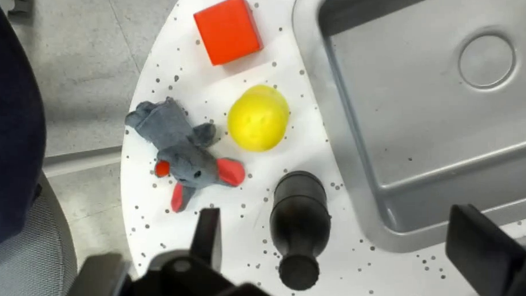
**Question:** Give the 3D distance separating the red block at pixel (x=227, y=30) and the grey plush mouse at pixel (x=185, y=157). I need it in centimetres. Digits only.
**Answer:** 7.5

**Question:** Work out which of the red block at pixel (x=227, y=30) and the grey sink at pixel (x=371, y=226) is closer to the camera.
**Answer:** red block

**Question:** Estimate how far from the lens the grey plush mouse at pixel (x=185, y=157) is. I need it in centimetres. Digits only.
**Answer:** 24.5

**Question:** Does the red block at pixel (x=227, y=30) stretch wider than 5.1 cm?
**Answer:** No

